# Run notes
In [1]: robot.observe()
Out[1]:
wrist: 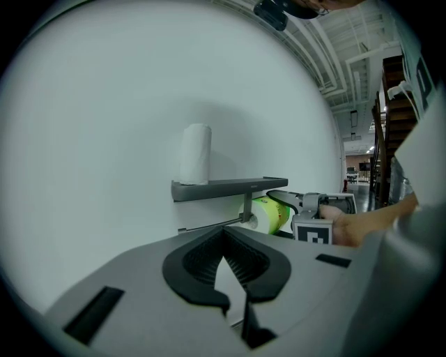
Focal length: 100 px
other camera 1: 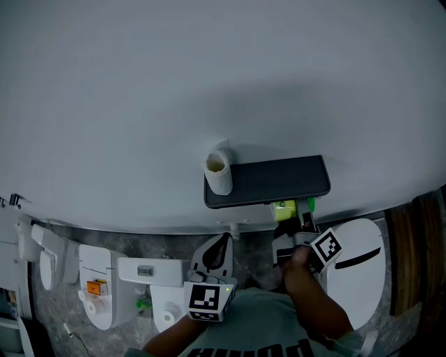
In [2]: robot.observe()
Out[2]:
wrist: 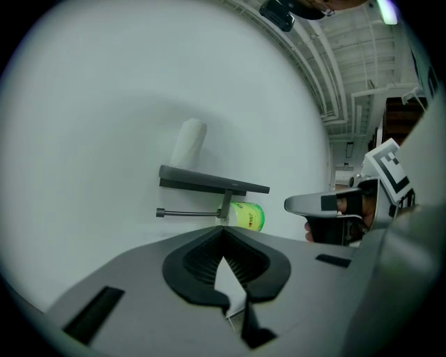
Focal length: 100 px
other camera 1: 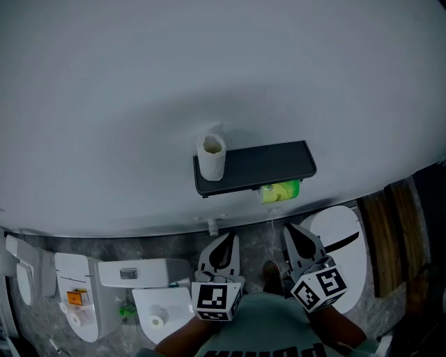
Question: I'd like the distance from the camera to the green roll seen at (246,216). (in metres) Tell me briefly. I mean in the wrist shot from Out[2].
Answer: 0.226 m or so.

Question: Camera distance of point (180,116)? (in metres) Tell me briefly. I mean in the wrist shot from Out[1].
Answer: The depth is 0.213 m.

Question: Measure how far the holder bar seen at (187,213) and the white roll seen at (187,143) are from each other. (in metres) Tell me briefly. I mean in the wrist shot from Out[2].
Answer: Around 0.136 m, point to point.

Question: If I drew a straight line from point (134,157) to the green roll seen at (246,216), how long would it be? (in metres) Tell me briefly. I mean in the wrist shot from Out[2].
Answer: Approximately 0.285 m.

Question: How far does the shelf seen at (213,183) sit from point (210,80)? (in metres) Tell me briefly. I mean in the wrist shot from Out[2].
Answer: Around 0.321 m.

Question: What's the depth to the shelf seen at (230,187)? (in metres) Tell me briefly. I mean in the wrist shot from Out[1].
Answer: 0.175 m or so.

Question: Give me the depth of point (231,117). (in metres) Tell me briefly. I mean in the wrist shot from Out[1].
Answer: 0.272 m or so.

